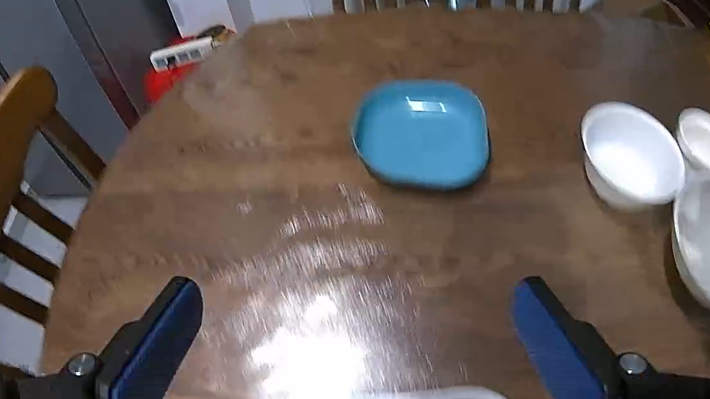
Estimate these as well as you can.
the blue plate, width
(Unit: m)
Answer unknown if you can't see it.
0.133 metres
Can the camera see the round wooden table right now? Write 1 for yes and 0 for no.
1
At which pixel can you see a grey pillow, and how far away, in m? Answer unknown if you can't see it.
unknown
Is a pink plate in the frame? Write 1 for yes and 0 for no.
0
